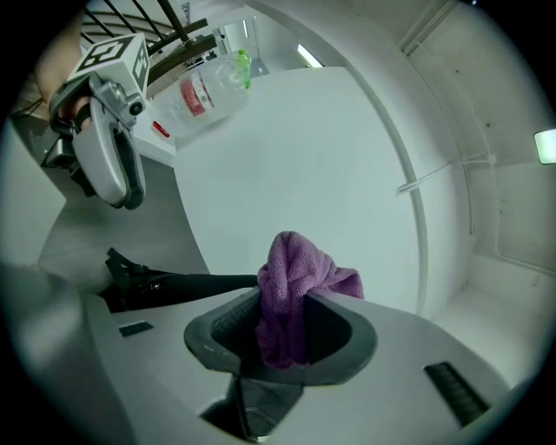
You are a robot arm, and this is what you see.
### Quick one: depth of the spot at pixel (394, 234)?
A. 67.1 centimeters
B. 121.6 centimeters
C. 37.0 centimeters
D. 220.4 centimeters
A. 67.1 centimeters

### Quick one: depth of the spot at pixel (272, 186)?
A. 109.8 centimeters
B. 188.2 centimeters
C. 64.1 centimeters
C. 64.1 centimeters

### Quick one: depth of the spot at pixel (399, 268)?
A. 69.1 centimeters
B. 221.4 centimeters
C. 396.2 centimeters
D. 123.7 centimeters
A. 69.1 centimeters

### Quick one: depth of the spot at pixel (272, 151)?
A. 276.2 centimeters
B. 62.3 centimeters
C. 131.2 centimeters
B. 62.3 centimeters

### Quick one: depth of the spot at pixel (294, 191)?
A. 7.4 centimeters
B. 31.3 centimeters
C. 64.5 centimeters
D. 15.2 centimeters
C. 64.5 centimeters

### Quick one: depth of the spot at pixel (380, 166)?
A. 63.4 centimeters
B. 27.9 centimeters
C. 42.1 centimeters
A. 63.4 centimeters

